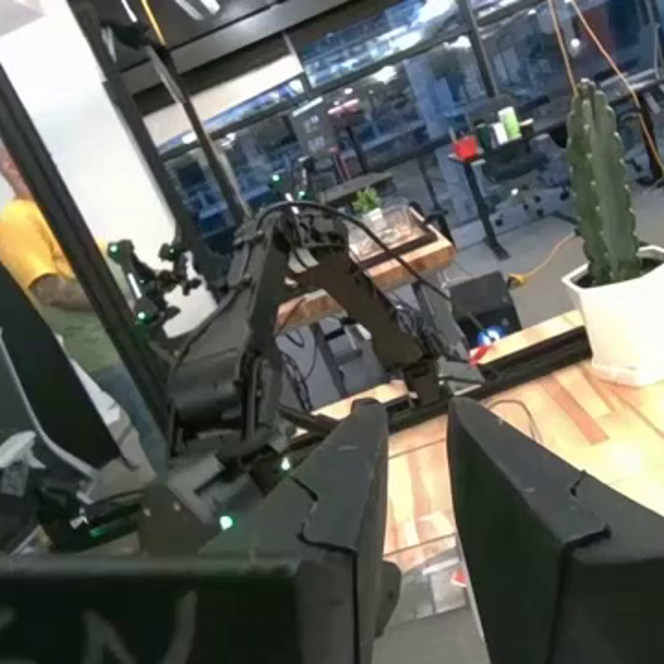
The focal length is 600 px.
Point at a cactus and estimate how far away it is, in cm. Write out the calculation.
Pixel: (592, 141)
Endpoints: (582, 84), (616, 280)
Apparent size = √((616 - 582)² + (280 - 84)²) = 199 px
True size ≈ 23.5 cm
Distance from the camera = focal length × true size / apparent size = 600 × 23.5 / 199 = 70.9 cm
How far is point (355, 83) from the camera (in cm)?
473.2
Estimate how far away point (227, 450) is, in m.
0.42
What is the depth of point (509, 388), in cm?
87.4
